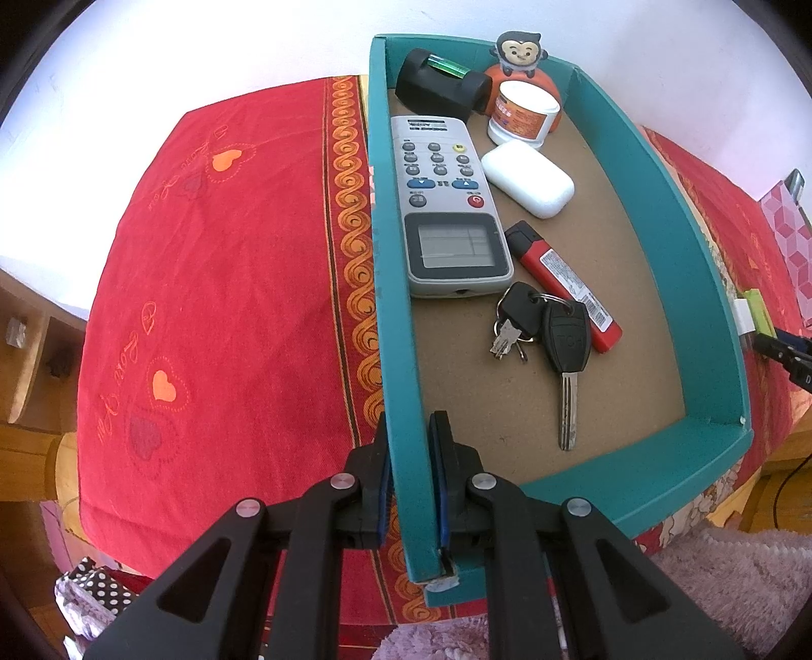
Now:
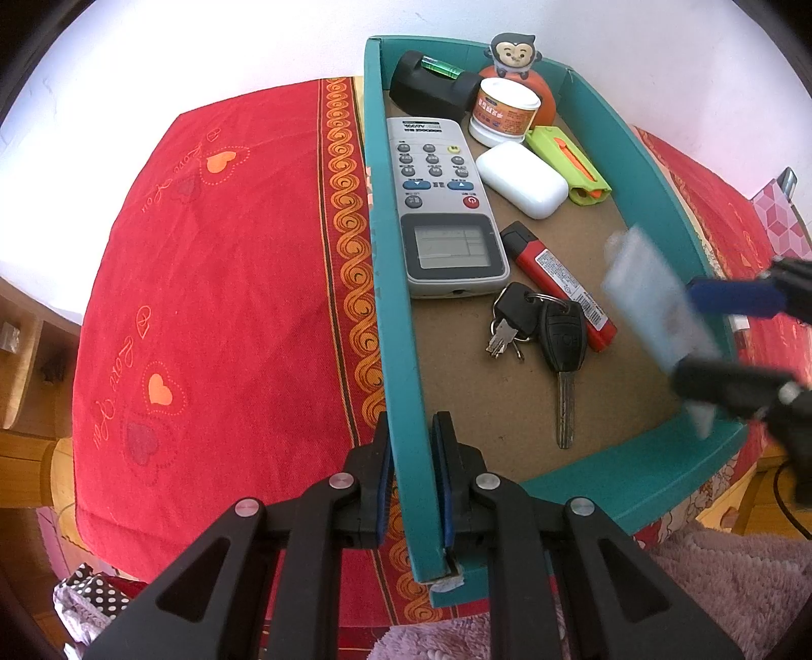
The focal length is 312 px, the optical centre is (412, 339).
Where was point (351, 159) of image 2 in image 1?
[357, 157]
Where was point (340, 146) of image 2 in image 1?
[346, 144]
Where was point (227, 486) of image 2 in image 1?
[228, 482]
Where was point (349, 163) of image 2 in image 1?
[355, 162]
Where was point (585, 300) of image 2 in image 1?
[590, 301]
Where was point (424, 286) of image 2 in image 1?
[426, 286]
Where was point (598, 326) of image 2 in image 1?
[602, 328]
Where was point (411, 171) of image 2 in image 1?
[416, 170]
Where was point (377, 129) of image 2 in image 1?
[382, 127]
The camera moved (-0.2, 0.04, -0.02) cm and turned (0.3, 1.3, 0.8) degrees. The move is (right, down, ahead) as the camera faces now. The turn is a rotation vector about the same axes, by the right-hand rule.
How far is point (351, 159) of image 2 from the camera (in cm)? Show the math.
Same point in image 1: (357, 157)
Lens distortion: too large to triangulate
Depth by eye ≈ 17.1 cm
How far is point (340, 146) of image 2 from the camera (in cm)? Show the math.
Same point in image 1: (346, 144)
Lens distortion: too large to triangulate
Depth by eye ≈ 17.5 cm
